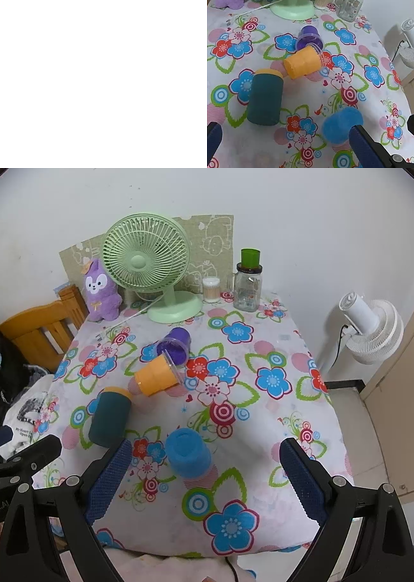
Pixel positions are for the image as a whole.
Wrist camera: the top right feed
The dark teal cup at (265, 99) is at a depth of 28.5 centimetres.
The distance between the lens and the flowered tablecloth at (258, 155) is 27.4 centimetres.
In this photo, of the spot at (259, 140) and the purple cup at (309, 39), the more distant one is the purple cup at (309, 39).
Of the orange cup at (303, 62) and the light blue cup at (341, 125), the more remote from the camera is the orange cup.
From the look of it, the spot at (291, 60) is 34.8 centimetres from the camera.
Seen from the camera, the spot at (412, 85) lies at a depth of 130.5 centimetres.
